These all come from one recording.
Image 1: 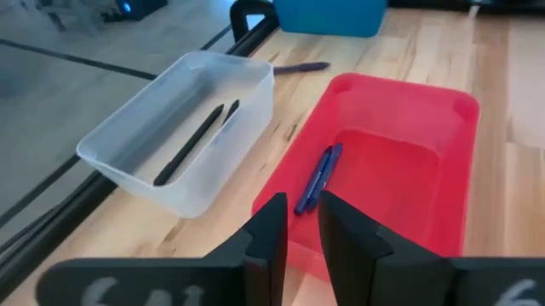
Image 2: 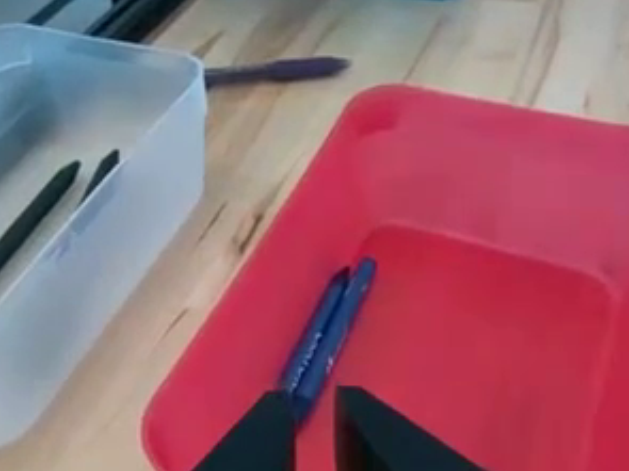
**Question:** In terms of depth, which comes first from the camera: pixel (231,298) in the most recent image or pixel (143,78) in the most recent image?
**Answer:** pixel (231,298) in the most recent image

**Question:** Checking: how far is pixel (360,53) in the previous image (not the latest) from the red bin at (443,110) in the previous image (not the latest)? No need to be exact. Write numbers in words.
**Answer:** eight inches

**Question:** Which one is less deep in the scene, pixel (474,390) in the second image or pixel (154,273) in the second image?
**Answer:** pixel (474,390) in the second image

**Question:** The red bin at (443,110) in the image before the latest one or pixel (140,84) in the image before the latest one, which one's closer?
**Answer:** the red bin at (443,110) in the image before the latest one

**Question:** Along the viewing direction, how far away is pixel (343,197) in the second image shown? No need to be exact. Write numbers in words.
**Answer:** eleven inches

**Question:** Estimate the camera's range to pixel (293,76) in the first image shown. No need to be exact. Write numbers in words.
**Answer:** sixteen inches

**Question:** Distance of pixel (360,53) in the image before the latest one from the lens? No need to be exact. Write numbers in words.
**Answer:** seventeen inches

